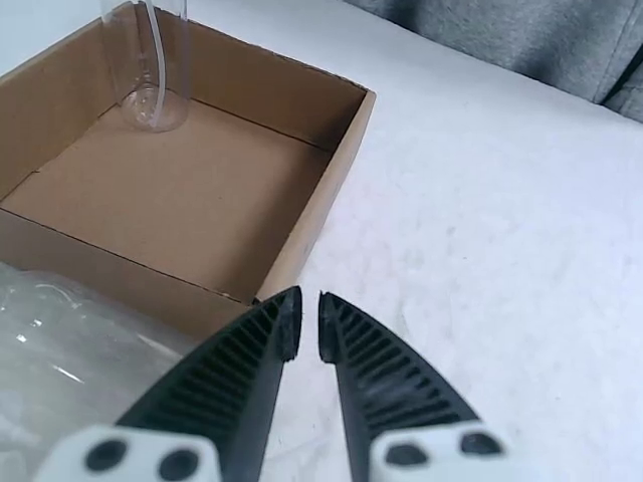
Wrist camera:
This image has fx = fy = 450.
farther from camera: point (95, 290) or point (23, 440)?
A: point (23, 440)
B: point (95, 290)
B: point (95, 290)

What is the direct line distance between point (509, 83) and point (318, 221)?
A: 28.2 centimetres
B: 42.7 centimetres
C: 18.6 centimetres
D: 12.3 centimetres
A: 28.2 centimetres

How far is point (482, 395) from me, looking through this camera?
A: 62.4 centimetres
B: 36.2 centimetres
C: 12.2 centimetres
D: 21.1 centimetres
D: 21.1 centimetres

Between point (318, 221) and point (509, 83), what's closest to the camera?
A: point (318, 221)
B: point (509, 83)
A: point (318, 221)

